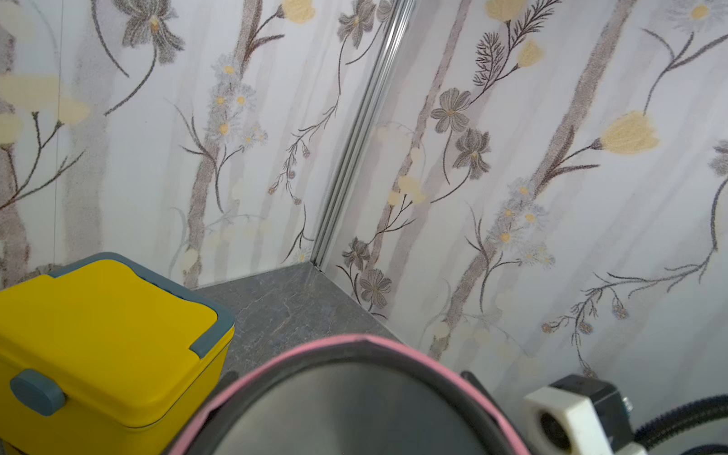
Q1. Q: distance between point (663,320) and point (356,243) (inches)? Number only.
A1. 25.3

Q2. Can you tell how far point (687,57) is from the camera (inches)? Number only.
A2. 20.4

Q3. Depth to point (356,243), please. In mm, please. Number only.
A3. 876

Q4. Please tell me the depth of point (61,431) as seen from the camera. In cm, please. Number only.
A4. 28.3

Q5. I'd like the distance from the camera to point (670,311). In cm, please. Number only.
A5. 56.2

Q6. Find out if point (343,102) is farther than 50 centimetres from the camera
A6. yes

